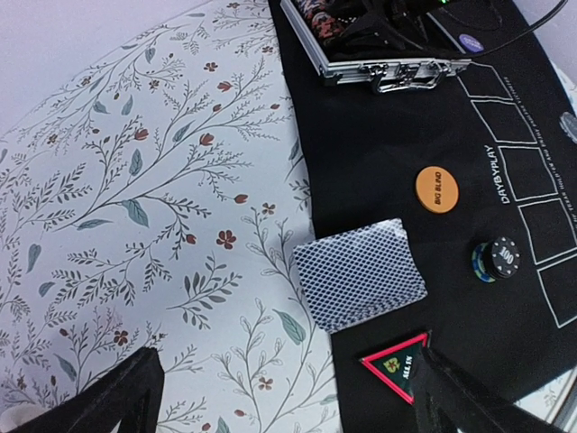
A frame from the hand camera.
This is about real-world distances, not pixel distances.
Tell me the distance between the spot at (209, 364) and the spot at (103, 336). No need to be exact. 99 millimeters
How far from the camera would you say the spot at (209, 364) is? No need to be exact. 220 millimeters
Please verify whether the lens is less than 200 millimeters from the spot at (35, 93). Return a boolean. False
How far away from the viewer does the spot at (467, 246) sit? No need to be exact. 264 millimeters
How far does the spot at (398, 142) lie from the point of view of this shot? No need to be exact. 300 millimeters
